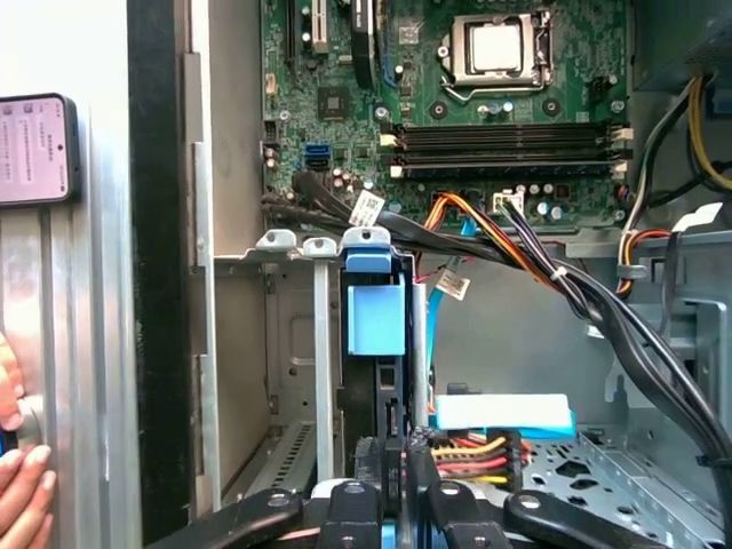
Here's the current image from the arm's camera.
Input: Depth to the disk at 376,315, please.
[A] 170 mm
[B] 353 mm
[C] 81 mm
Output: A
Input: How much further from the camera does the spot at pixel 104,339 appear to be than the spot at pixel 690,268?
[A] 335 mm
[B] 183 mm
[C] 55 mm
[D] 100 mm
Output: D
Input: Estimate the distance from the camera to the spot at pixel 243,151.
[A] 271 mm
[B] 169 mm
[C] 436 mm
Output: A
Input: In this picture, how far from the camera is the spot at pixel 6,132?
[A] 592 mm
[B] 325 mm
Output: B
